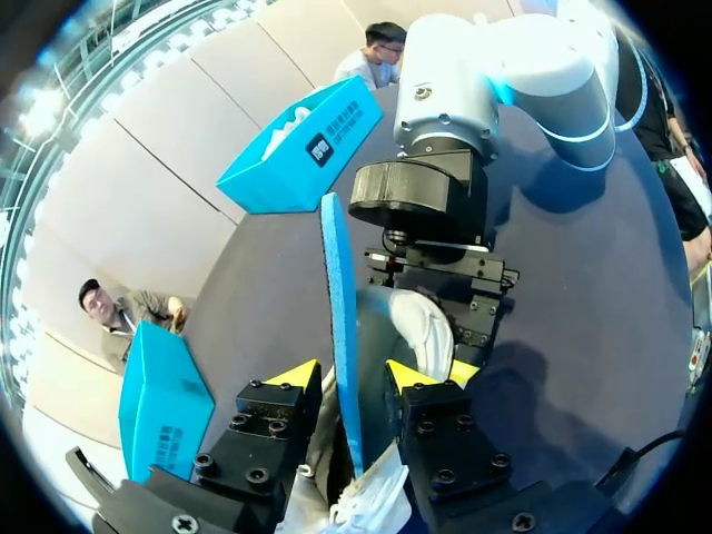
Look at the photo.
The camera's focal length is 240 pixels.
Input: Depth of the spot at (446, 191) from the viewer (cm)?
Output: It's 11.0 centimeters away.
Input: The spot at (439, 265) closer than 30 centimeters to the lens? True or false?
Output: True
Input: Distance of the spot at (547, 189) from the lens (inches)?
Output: 8.3 inches.
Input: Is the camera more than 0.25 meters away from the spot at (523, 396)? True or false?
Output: False
